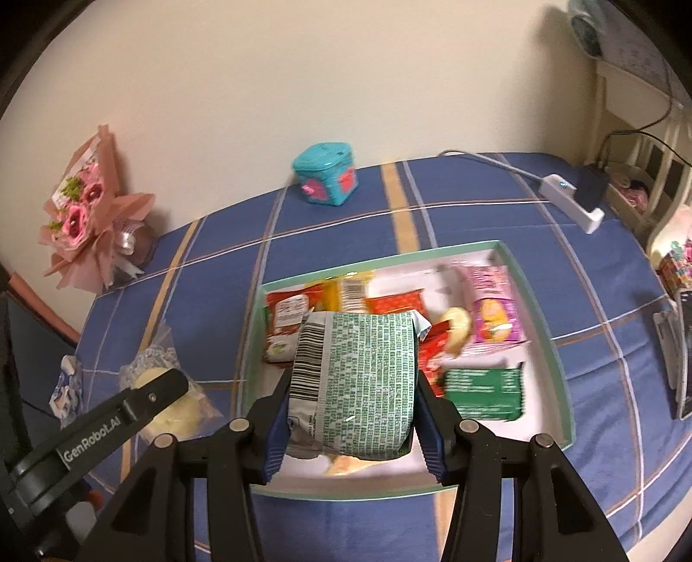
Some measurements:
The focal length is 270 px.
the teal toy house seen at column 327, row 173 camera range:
35.0 centimeters
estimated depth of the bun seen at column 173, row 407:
13.3 centimeters
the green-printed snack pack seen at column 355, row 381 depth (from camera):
9.7 centimeters
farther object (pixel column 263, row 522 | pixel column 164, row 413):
pixel column 263, row 522
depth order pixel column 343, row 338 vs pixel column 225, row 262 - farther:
pixel column 225, row 262
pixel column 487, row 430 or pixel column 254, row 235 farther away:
pixel column 254, row 235
